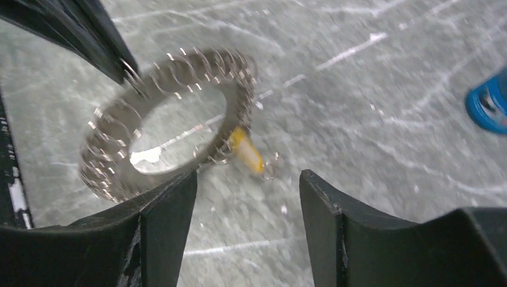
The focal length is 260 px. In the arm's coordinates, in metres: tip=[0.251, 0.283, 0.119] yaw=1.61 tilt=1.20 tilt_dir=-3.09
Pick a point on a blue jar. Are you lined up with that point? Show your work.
Blue jar: at (486, 98)
Where the gripper would land if lowered straight down: (257, 198)
Offset right in the picture ≈ 0.223 m
Offset up in the picture ≈ 0.090 m
Picture right, in the arm's axes = (cos(yaw), sin(yaw)) = (cos(1.61), sin(1.61)) = (-0.039, 0.999)
Picture up, in the arm's axes = (-sin(yaw), cos(yaw)) = (-0.999, -0.039)
Move = offset right × picture right + offset up × picture up = 0.223 × (-0.039, 0.999) + 0.090 × (-0.999, -0.039) = (-0.099, 0.219) m
New position = tip + move = (0.251, 0.283) + (-0.099, 0.219) = (0.152, 0.502) m
Length of the move = √((-0.099)² + 0.219²) = 0.240 m
Lined up (within 0.02 m)? 0.240 ≥ 0.02, so no
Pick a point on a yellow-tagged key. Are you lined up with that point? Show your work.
Yellow-tagged key: at (256, 162)
Where the gripper would land if lowered straight down: (257, 198)
Offset right in the picture ≈ -0.002 m
Offset up in the picture ≈ 0.033 m
Picture right, in the arm's axes = (cos(yaw), sin(yaw)) = (cos(1.61), sin(1.61)) = (-0.039, 0.999)
Picture up, in the arm's axes = (-sin(yaw), cos(yaw)) = (-0.999, -0.039)
Move = offset right × picture right + offset up × picture up = -0.002 × (-0.039, 0.999) + 0.033 × (-0.999, -0.039) = (-0.033, -0.003) m
New position = tip + move = (0.251, 0.283) + (-0.033, -0.003) = (0.218, 0.280) m
Length of the move = √((-0.033)² + (-0.003)²) = 0.033 m
Lined up (within 0.02 m)? 0.033 ≥ 0.02, so no
